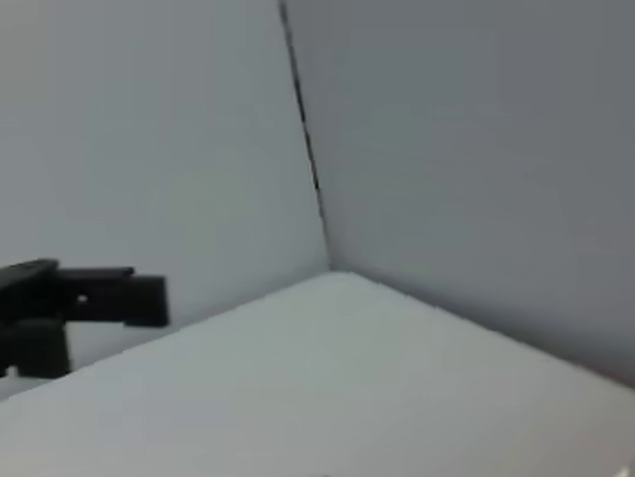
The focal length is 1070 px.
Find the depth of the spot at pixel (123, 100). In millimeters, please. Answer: Roughly 857 millimeters
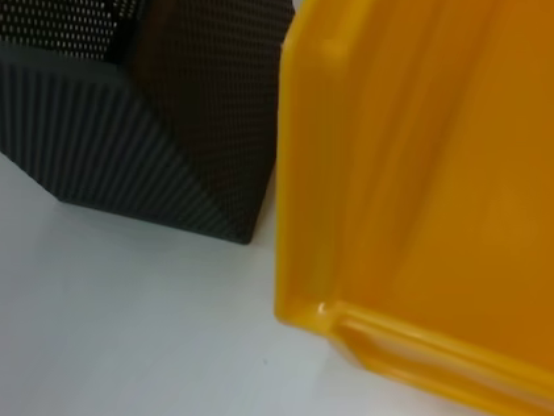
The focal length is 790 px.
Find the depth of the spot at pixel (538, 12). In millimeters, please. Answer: Roughly 261 millimeters
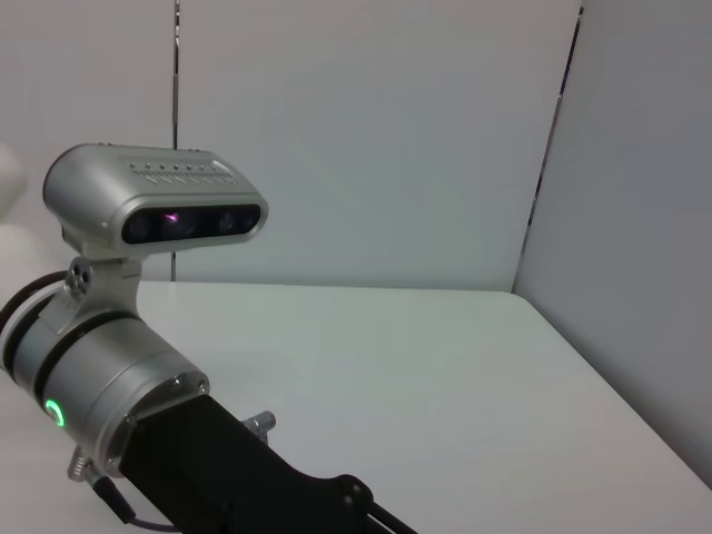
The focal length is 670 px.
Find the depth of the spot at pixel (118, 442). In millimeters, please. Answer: Roughly 278 millimeters
